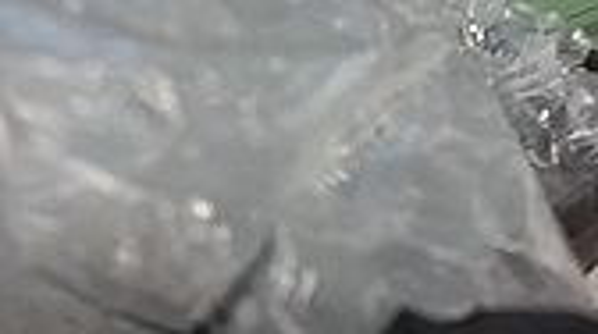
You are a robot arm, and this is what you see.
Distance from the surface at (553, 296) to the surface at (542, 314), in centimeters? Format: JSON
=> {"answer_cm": 10.2}
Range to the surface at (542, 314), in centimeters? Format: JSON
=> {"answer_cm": 6.0}
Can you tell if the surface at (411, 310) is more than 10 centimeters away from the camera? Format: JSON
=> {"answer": false}
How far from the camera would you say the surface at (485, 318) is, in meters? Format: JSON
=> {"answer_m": 0.060}
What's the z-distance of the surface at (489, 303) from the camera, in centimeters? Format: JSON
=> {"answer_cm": 12.6}
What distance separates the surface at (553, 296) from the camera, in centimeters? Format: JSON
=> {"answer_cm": 13.7}
